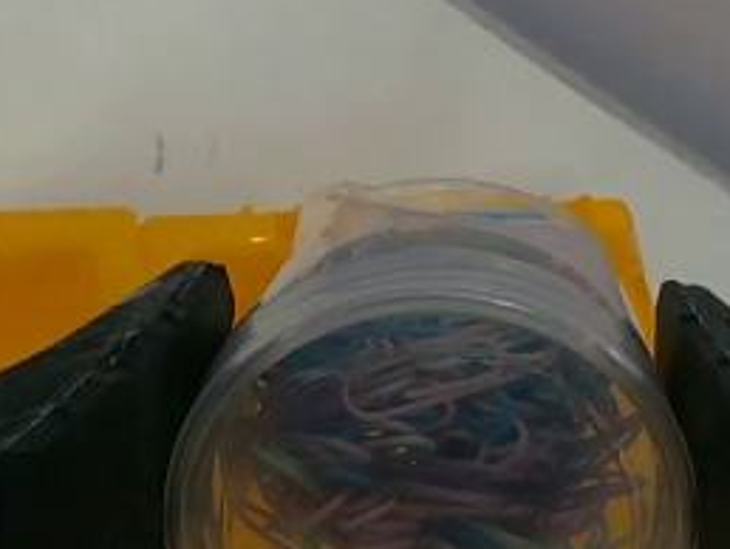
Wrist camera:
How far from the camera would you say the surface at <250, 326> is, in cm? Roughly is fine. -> 12cm.
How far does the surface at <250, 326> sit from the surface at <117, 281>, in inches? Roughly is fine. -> 5in.
